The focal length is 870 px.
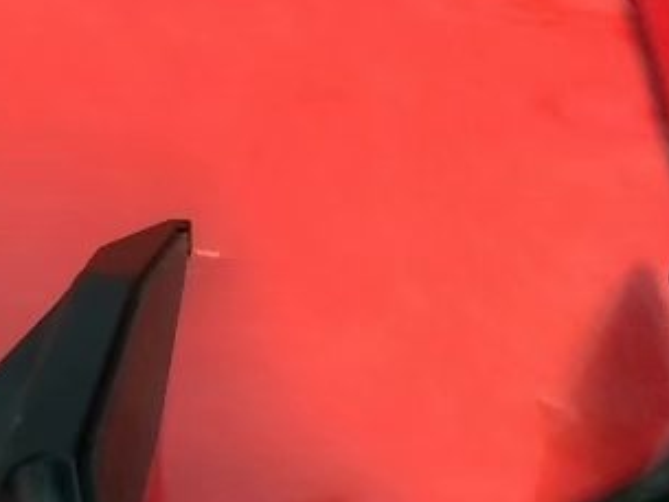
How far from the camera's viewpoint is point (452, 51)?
0.158m

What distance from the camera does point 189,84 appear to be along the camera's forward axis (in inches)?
6.01

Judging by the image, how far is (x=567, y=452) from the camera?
139mm

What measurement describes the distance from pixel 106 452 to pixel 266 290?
2.38 inches

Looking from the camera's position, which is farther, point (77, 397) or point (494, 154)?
point (494, 154)

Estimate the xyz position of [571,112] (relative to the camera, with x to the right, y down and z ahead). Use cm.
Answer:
(4.3, -2.5, 15.6)

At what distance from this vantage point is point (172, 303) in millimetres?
117

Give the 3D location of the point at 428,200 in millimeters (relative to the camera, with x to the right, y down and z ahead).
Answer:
(16, -9, 150)

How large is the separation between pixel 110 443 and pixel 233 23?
9.2 cm

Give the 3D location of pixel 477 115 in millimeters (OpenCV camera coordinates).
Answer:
(26, -24, 155)

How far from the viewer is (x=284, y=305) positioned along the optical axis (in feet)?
0.469

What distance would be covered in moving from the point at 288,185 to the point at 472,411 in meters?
0.048

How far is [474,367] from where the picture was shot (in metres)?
0.142

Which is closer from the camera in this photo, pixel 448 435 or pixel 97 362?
pixel 97 362

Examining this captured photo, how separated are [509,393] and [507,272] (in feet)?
0.067

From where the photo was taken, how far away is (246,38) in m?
0.156

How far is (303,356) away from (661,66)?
0.282 ft

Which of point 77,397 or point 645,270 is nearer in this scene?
point 77,397

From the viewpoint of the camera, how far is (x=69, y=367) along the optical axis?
0.287 ft

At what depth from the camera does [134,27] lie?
15.5cm

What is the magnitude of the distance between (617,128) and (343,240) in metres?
0.055
